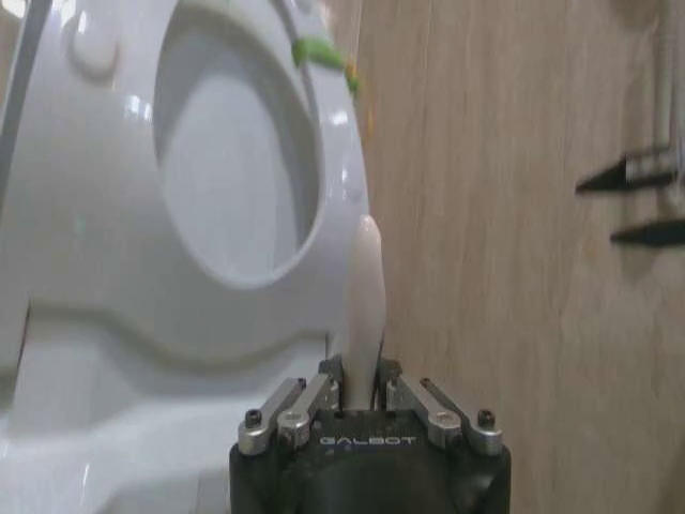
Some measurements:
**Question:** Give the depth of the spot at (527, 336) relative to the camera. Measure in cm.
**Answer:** About 62.1 centimetres

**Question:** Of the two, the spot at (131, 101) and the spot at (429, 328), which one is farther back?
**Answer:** The spot at (429, 328)

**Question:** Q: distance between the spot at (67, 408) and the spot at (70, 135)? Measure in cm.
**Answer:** About 17.8 centimetres

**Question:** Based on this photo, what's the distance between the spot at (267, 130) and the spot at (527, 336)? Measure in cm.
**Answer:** About 51.8 centimetres

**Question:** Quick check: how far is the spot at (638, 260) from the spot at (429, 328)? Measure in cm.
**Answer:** About 37.1 centimetres

